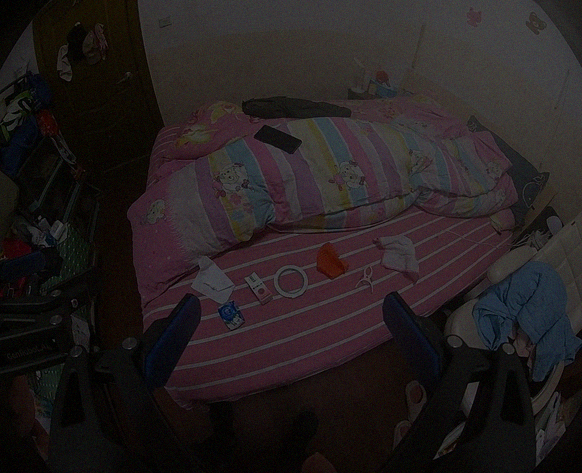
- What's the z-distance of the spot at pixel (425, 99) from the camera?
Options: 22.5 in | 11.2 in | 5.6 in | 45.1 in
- 45.1 in
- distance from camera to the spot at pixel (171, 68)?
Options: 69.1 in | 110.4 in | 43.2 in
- 43.2 in
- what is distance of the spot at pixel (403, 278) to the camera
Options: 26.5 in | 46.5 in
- 26.5 in
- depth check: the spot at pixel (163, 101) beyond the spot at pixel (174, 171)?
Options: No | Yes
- Yes
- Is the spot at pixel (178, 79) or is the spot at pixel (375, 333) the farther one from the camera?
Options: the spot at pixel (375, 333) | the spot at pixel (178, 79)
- the spot at pixel (178, 79)
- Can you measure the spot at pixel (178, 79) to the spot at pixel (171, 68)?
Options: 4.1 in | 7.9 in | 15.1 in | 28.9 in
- 4.1 in
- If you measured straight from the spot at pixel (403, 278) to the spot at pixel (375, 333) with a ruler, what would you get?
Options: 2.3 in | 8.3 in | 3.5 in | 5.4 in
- 8.3 in
